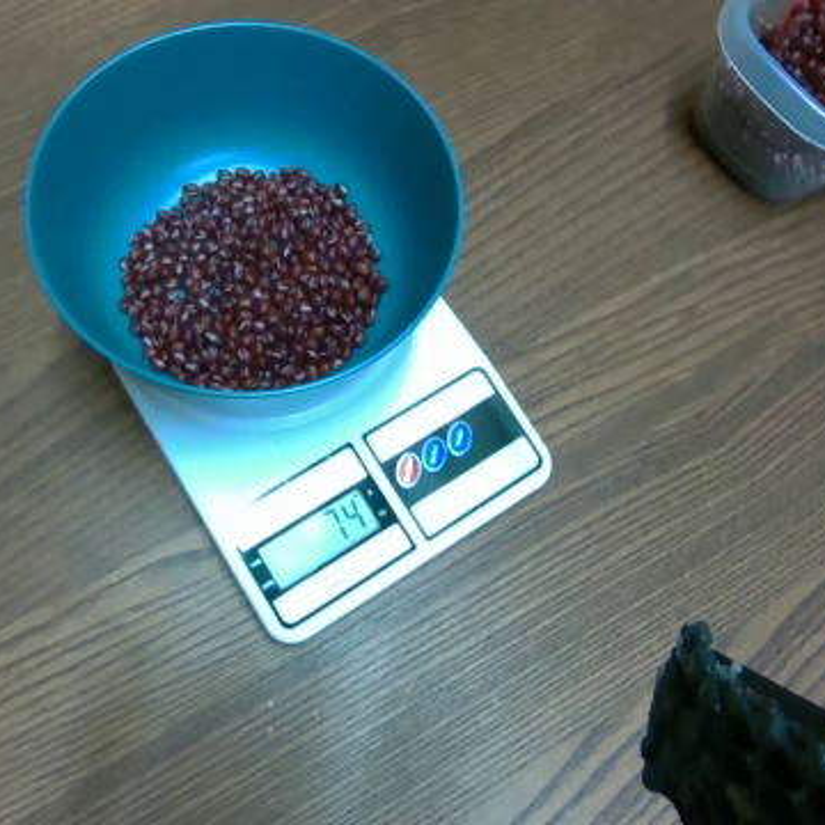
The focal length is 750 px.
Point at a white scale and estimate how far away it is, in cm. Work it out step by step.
Location: (344, 477)
Edge pixels: (200, 512), (477, 346)
Span in the image = √((477 - 200)² + (512 - 346)²) = 323 px
True span ≈ 15.0 cm
Distance = focal length × true span / span in the image = 750 × 15.0 / 323 = 34.8 cm
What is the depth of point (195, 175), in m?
0.353
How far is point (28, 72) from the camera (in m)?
0.427
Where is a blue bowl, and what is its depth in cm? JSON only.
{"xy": [248, 92], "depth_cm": 33.3}
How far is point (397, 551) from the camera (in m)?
0.329
